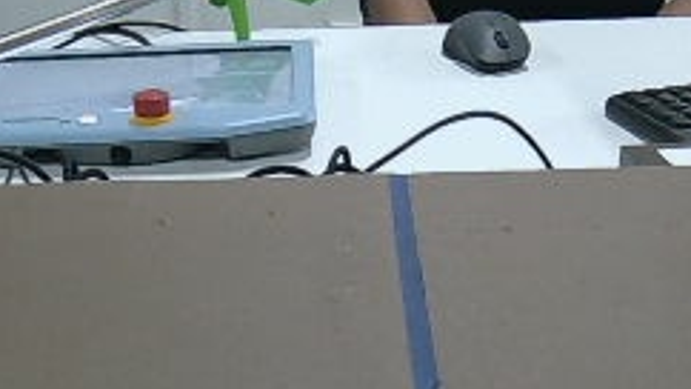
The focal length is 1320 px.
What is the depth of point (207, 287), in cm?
58.3
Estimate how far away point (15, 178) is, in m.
0.982
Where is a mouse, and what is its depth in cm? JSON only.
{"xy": [486, 41], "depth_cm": 121.4}
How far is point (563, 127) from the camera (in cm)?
106.0
